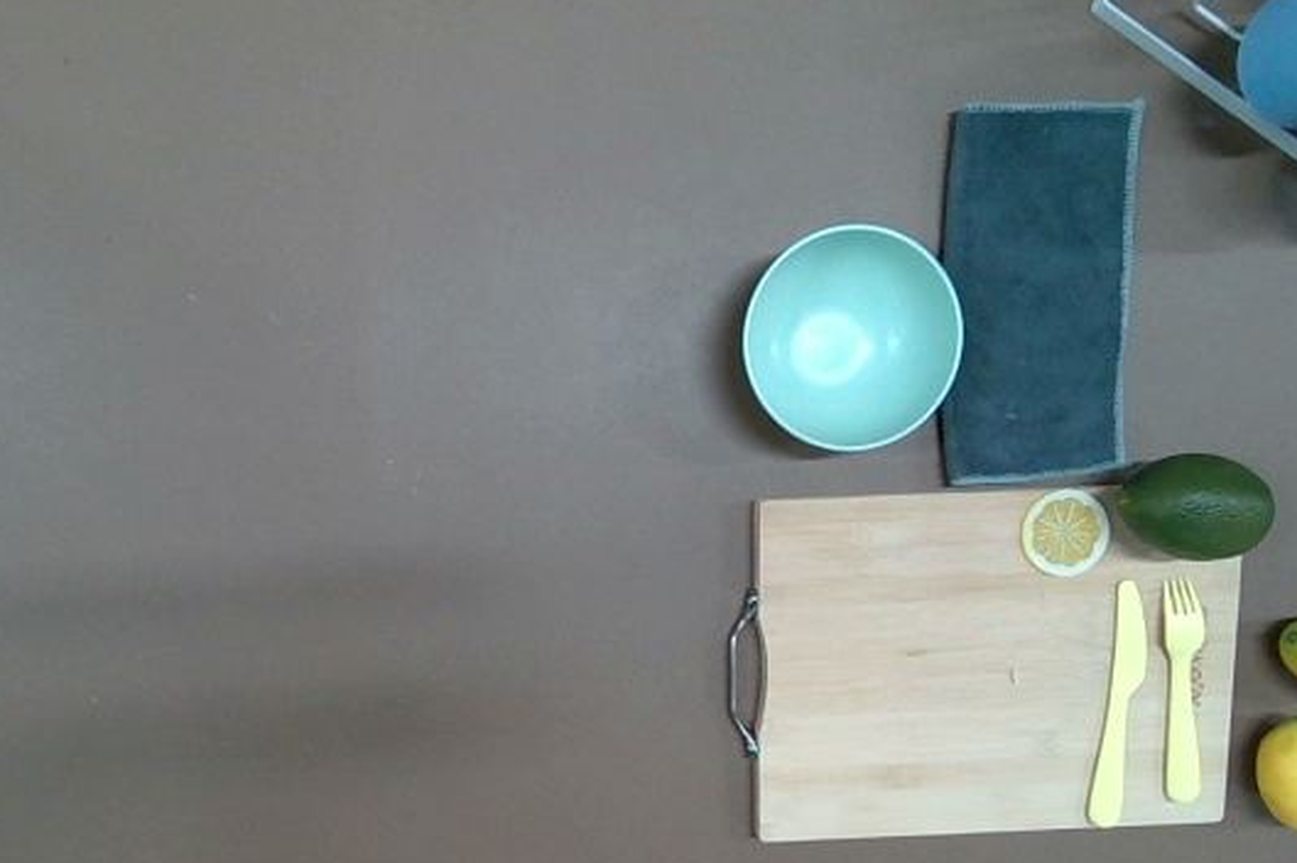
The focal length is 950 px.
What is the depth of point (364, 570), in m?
0.631
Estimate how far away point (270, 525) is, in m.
0.626
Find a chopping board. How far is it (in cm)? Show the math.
Location: (935, 670)
Edge pixels: (765, 667), (1231, 659)
Size in pixels = √((1231 − 765)² + (667 − 659)²) = 466 px
Physical size ≈ 32.1 cm
Distance from the camera = focal length × physical size / size in pixels = 950 × 32.1 / 466 = 65.4 cm
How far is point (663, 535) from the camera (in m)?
0.632
